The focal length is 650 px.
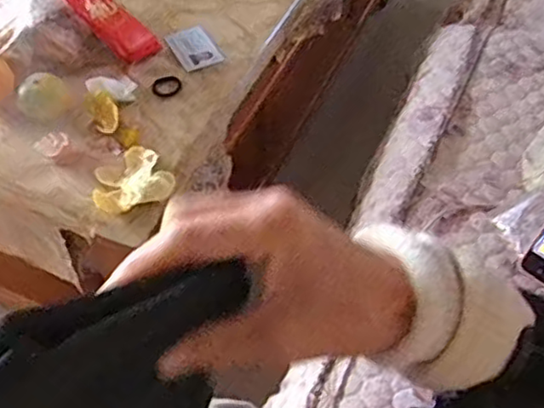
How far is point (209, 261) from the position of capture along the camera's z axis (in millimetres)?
271

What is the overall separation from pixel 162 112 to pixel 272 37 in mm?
217

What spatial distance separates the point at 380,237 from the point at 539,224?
464mm

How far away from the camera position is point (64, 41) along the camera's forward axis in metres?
0.840

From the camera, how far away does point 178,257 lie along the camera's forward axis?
0.268 m

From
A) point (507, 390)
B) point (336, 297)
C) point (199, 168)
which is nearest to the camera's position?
point (336, 297)

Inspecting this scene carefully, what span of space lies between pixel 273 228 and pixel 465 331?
0.343ft

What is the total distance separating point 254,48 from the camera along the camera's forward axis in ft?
2.935

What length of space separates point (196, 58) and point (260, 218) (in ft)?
2.102

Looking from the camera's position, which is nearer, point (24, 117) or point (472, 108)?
point (24, 117)

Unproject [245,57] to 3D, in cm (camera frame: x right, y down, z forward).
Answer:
(-3.5, -19.7, 87.5)

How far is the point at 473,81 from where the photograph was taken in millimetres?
909

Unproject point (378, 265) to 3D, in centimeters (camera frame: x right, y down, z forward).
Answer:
(4.9, 2.8, 29.8)

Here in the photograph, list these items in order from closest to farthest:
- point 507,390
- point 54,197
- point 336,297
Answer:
1. point 336,297
2. point 507,390
3. point 54,197

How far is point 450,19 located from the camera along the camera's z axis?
114.7 cm

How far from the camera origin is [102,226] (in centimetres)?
71.3

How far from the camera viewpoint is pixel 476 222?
0.741 m

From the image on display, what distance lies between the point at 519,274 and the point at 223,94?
0.414 meters

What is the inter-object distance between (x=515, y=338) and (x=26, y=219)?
0.617m

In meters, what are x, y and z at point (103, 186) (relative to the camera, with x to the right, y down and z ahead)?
(-0.186, -0.019, 0.726)

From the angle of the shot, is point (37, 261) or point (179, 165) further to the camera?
point (37, 261)

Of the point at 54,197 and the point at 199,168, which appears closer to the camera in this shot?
the point at 54,197

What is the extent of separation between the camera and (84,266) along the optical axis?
2.622 ft
